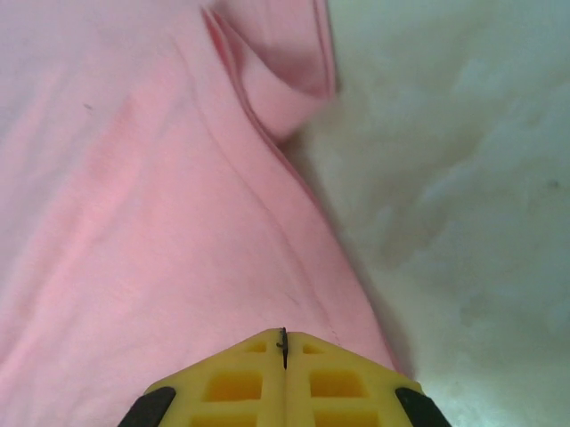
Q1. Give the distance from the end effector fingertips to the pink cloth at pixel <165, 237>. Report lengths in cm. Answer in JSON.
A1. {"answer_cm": 9.2}

